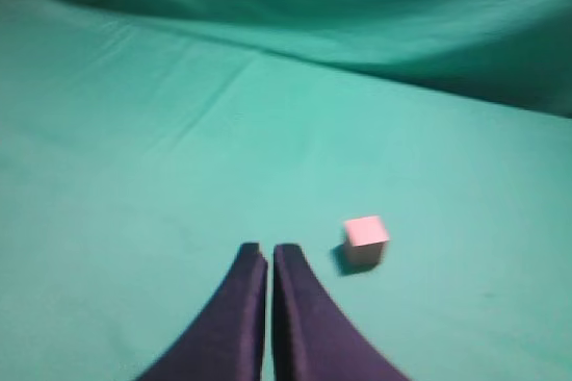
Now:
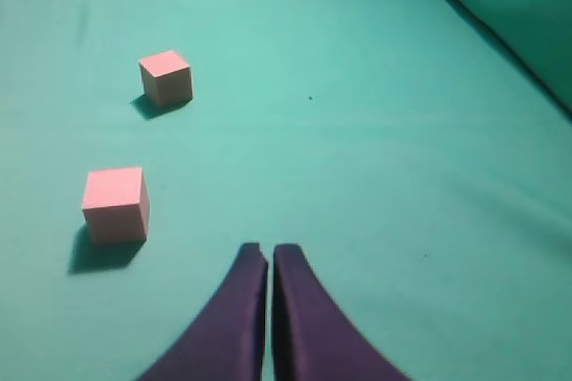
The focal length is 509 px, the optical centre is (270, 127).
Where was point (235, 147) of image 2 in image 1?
[410, 331]
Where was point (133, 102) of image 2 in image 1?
[332, 250]
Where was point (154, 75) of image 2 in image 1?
[356, 242]
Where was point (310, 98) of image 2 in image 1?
[489, 294]
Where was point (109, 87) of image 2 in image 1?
[315, 227]
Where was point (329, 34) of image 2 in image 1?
[523, 217]
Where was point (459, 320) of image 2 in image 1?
out of view
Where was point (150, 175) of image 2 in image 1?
hidden
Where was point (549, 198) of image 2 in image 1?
out of view
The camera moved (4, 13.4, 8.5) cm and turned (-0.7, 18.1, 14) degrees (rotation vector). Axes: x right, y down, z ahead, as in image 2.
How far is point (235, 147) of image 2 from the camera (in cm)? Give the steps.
In image 1: (410, 331)
Lens distortion: small
With the camera's turn undone = (410, 331) rotated by (0.7, -18.1, -14) degrees = (289, 295)
Disparity in y = 295 − 147 = 148 px
Pixels from centre = 295 − 127 = 168 px
Depth = (focal length × move down − pixels from centre × move ahead) / disparity = (509 × 13.4 − 168 × 8.5) / 148 = (6820.6 − 1428) / 148 = 5392.6 / 148 = 36.4 cm
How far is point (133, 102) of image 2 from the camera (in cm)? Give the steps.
In image 1: (332, 250)
Lens distortion: small
With the camera's turn undone = (332, 250) rotated by (0.7, -18.1, -14) degrees = (199, 245)
Disparity in y = 245 − 102 = 143 px
Pixels from centre = 245 − 127 = 118 px
Depth = (focal length × move down − pixels from centre × move ahead) / disparity = (509 × 13.4 − 118 × 8.5) / 143 = (6820.6 − 1003) / 143 = 5817.6 / 143 = 40.7 cm
